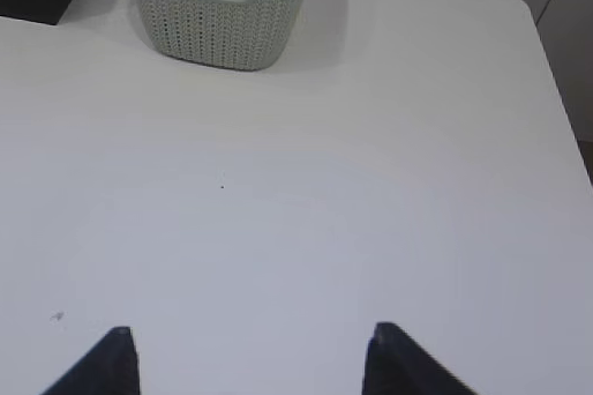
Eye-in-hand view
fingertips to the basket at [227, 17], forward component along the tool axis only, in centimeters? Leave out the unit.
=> 39.6
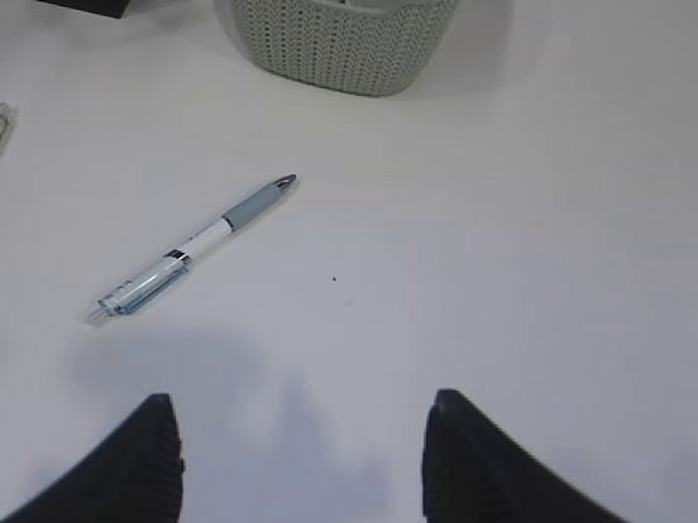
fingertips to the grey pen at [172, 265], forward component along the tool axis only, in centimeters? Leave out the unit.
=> 21.5
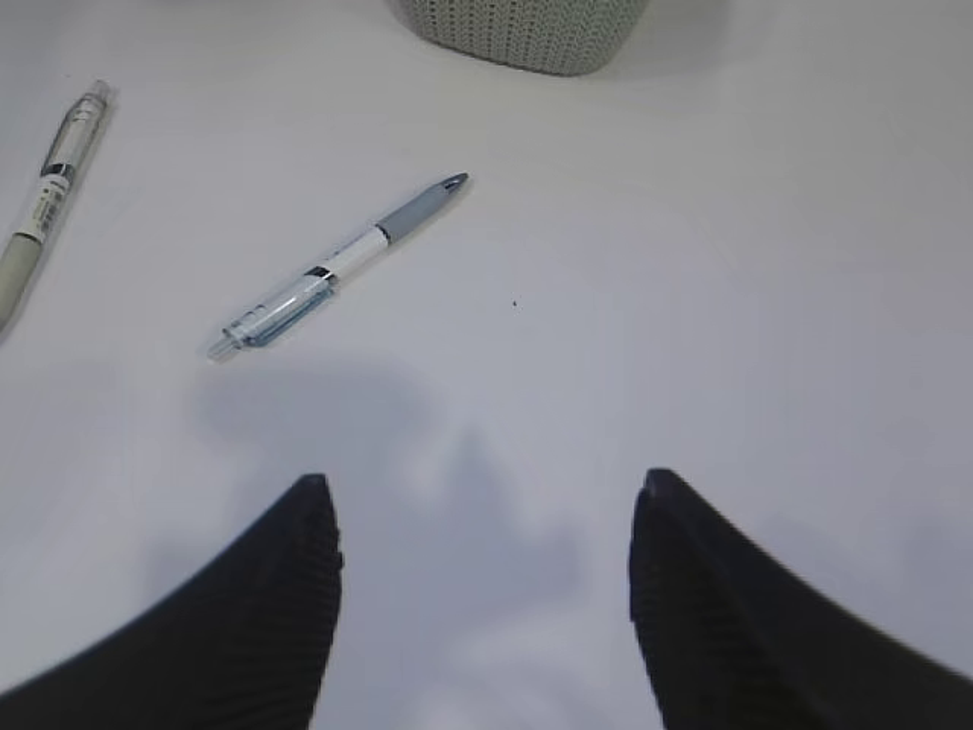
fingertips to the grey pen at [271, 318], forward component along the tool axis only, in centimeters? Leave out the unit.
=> 19.9
